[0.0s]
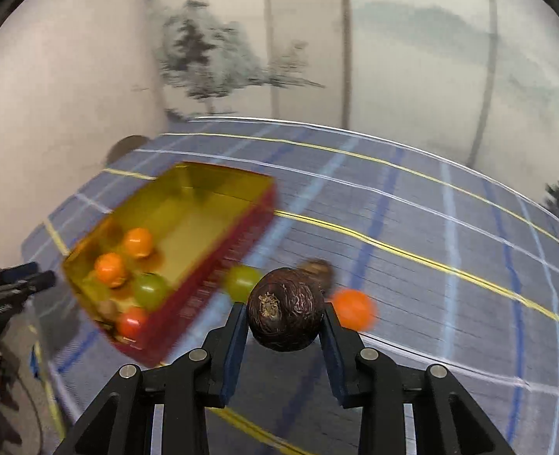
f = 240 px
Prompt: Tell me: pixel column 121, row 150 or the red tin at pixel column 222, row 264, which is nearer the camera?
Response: The red tin at pixel column 222, row 264, by the look of it.

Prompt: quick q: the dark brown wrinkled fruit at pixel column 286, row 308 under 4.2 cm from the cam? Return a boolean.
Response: false

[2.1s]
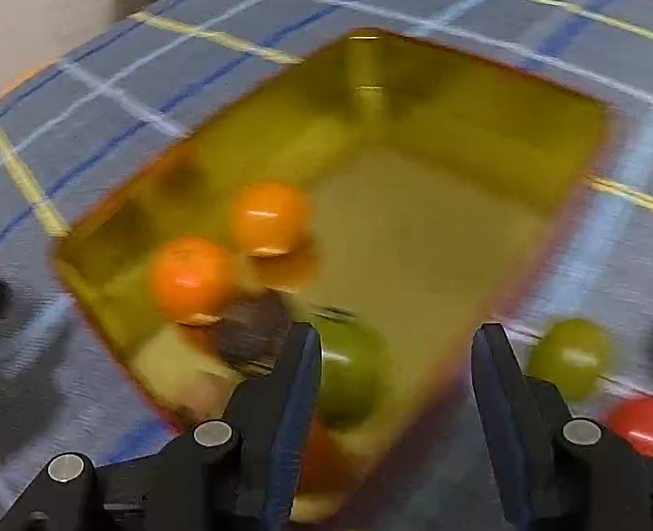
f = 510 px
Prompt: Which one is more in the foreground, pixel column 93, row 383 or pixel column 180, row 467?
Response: Pixel column 180, row 467 is the nearer one.

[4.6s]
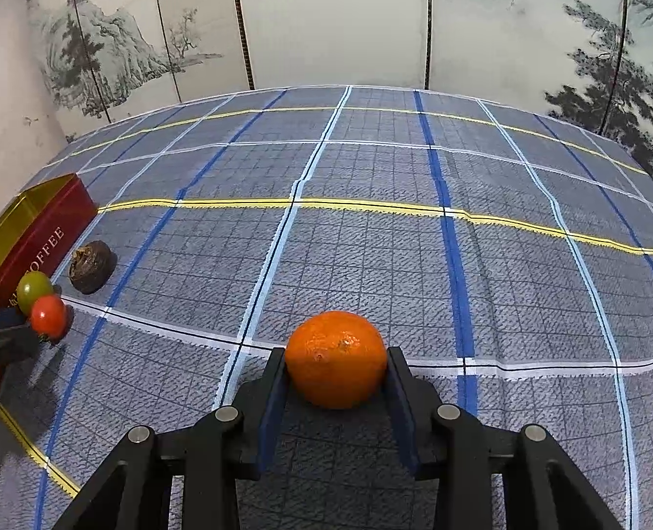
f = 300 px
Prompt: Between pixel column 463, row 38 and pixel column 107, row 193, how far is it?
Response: It's about 78.8 cm.

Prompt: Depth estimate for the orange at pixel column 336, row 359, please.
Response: Estimated at 9.8 cm.

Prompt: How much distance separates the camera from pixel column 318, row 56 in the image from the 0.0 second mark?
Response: The depth is 75.3 cm.

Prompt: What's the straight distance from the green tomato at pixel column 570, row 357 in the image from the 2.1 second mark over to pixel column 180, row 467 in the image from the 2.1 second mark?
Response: Around 13.8 cm.

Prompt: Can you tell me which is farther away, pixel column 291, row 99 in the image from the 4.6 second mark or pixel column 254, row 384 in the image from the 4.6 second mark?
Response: Pixel column 291, row 99 in the image from the 4.6 second mark, I'd say.

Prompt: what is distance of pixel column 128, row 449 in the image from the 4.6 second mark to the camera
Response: Around 5.5 cm.

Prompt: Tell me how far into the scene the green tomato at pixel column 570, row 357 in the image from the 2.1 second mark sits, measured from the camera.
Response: The depth is 16.0 cm.

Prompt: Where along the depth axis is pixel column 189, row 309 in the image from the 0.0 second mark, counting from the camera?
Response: Approximately 18.7 cm.

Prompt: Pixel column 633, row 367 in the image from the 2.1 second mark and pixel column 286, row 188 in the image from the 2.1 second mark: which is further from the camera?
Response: It would be pixel column 286, row 188 in the image from the 2.1 second mark.

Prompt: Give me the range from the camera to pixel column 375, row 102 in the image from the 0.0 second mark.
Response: The camera is 71.1 cm from pixel column 375, row 102 in the image from the 0.0 second mark.

